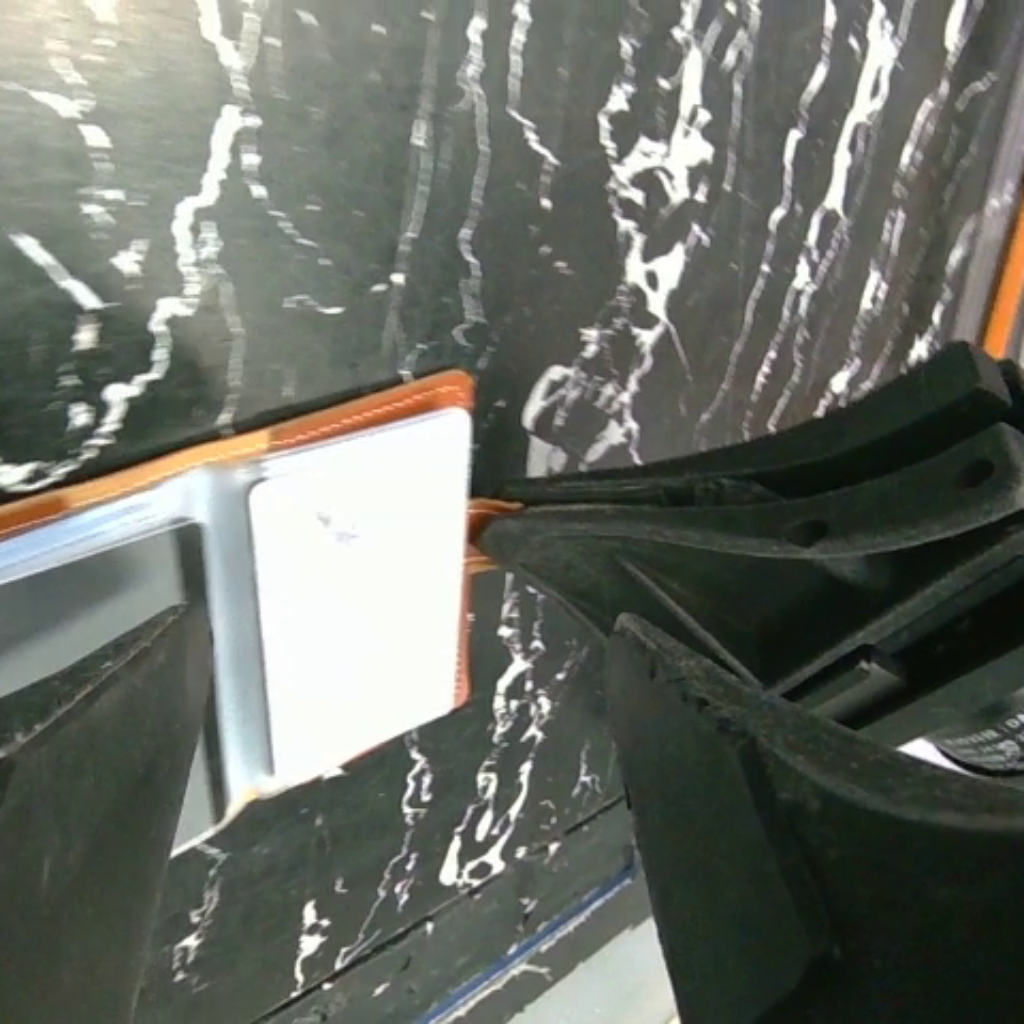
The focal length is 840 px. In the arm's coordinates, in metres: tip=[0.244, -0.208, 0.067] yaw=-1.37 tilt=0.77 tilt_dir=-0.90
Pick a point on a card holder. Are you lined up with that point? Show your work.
Card holder: pixel (312, 528)
Spot straight below the gripper: (272, 526)
Gap right in the picture ≈ 0.009 m
Gap up in the picture ≈ -0.004 m
Picture right, in the arm's axes = (cos(yaw), sin(yaw)) = (cos(-1.37), sin(-1.37)) = (0.199, -0.980)
Picture up, in the arm's axes = (-sin(yaw), cos(yaw)) = (0.980, 0.199)
Move = gap right × picture right + gap up × picture up = 0.009 × (0.199, -0.980) + (-0.004) × (0.980, 0.199) = (-0.002, -0.010) m
Target = tip + move = (0.244, -0.208) + (-0.002, -0.010) = (0.242, -0.218) m
Length of the move = √((-0.002)² + (-0.010)²) = 0.010 m
Lined up (within 0.02 m)? 0.010 < 0.02, so yes
